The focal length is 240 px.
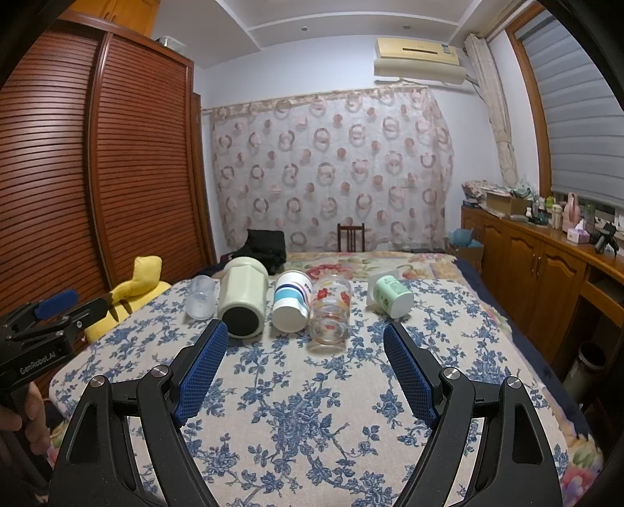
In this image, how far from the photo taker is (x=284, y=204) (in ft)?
7.12

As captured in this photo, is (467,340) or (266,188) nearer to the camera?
(467,340)

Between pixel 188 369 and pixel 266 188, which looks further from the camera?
pixel 266 188

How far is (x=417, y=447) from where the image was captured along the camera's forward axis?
144 mm

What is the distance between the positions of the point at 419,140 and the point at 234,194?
1.80 meters

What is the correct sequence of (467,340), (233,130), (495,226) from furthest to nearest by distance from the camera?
(233,130) → (495,226) → (467,340)

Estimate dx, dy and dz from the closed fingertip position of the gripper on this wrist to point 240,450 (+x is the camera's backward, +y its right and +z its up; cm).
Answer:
(-3.1, -6.1, -13.7)

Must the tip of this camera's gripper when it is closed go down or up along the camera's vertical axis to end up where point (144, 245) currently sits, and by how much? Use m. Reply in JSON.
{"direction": "up", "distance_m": 0.097}

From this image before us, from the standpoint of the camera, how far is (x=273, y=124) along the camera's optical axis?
1954 mm

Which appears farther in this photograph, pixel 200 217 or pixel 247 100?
pixel 247 100

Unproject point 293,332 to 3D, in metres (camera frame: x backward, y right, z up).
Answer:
(-0.339, -0.019, -0.107)

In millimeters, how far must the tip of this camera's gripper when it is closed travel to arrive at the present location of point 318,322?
182

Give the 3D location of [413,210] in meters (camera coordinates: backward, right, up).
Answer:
(-1.949, 0.949, 0.428)

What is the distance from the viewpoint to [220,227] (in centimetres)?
235.8

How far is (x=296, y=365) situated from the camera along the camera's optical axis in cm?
27.4

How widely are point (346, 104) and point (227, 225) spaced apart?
1629 mm

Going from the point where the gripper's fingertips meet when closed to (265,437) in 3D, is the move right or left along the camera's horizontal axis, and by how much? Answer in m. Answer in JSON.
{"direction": "left", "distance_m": 0.039}

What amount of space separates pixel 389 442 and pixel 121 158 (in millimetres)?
1187

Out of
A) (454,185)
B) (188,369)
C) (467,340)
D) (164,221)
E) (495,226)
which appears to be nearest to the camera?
(188,369)

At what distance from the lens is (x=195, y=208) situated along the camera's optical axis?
4.304 ft

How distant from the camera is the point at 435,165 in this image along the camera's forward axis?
1.77m

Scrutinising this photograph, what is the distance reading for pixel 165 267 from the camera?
1057 millimetres

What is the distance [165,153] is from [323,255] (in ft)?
3.71

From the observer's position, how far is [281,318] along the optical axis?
0.33m

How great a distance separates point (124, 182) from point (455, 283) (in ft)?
3.93

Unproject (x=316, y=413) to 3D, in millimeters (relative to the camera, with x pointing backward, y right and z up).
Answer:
(-202, 11, -153)

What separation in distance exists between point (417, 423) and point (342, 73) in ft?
7.89
